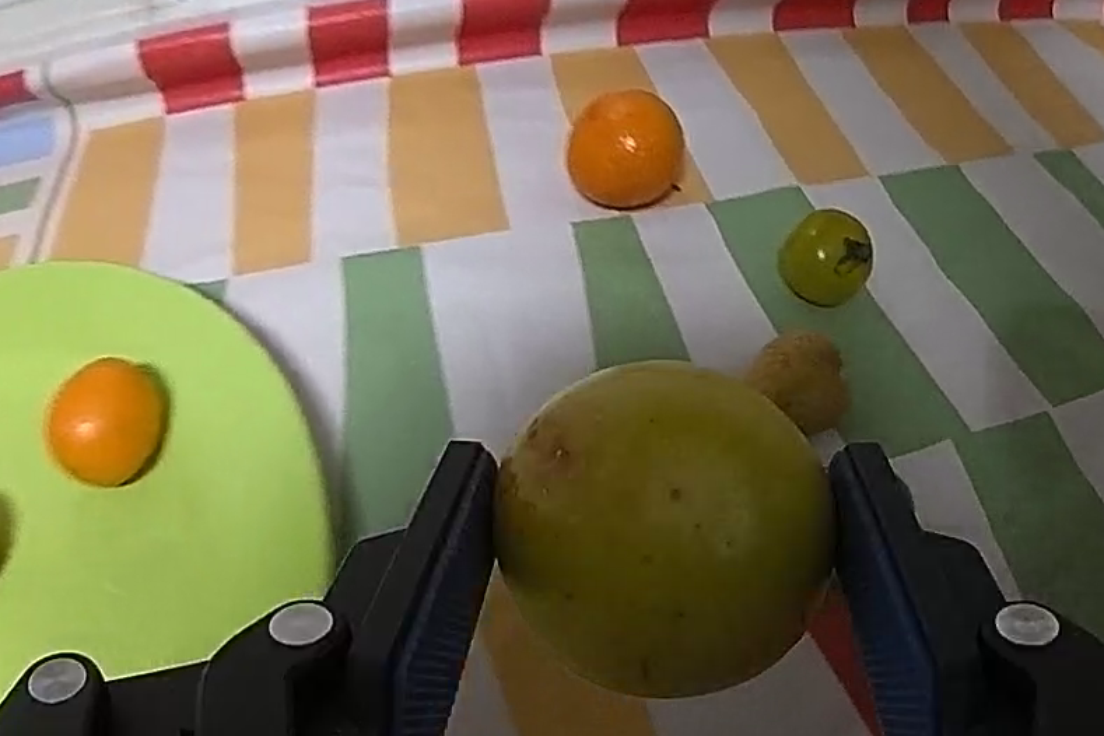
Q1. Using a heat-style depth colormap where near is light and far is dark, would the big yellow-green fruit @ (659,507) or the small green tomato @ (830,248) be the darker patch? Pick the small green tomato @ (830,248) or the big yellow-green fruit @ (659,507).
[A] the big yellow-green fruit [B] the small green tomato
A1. [B]

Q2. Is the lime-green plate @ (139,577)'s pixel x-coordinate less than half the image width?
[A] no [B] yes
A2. [B]

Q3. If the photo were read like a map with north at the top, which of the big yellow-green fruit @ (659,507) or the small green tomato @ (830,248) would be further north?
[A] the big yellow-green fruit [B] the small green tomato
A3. [B]

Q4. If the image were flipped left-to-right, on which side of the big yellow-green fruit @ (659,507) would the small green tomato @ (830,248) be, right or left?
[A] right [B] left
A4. [B]

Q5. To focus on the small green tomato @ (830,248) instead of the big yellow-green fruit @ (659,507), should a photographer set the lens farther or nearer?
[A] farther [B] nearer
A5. [A]

